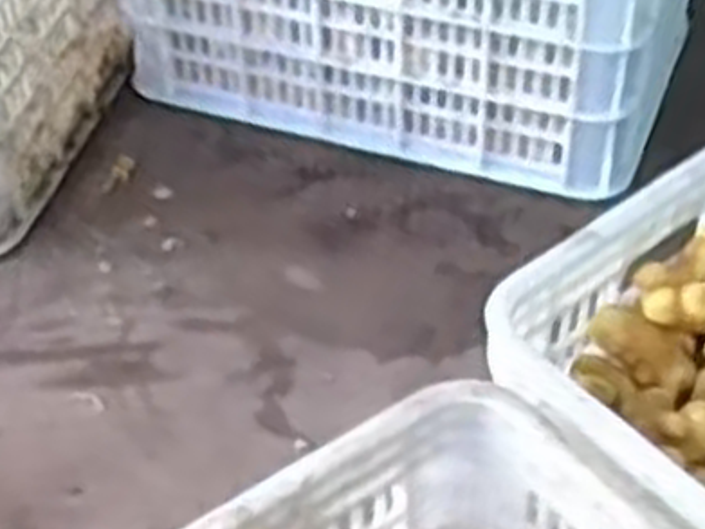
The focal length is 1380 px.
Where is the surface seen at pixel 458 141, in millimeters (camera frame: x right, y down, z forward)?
(103, -118, 1330)

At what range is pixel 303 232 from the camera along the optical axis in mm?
1288

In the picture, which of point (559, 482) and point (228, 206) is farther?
point (228, 206)

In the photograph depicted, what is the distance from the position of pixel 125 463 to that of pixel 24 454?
0.274 ft

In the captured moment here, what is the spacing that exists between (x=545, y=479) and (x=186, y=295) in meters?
0.557

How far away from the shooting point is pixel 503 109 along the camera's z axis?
4.217 feet

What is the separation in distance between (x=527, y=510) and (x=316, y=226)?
568mm

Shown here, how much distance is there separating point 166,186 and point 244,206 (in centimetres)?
8.5

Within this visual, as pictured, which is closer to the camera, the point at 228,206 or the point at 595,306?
the point at 595,306

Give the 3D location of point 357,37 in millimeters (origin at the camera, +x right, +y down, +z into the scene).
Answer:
(5, -213, 1294)

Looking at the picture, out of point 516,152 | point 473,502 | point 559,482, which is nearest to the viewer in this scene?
point 559,482

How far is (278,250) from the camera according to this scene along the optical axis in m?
1.273

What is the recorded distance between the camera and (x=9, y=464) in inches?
43.47

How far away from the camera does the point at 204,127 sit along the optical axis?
1374 mm

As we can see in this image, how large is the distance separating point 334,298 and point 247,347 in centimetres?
9.3

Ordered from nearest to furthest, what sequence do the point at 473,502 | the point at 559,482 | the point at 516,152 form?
the point at 559,482 < the point at 473,502 < the point at 516,152

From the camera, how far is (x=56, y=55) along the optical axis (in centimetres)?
133.4

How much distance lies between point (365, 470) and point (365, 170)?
676mm

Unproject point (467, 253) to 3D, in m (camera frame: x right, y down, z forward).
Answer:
(0.104, -0.010, 1.239)

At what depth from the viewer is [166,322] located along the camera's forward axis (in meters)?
1.207

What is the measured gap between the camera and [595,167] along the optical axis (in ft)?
4.249

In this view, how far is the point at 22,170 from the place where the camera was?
1.292 m
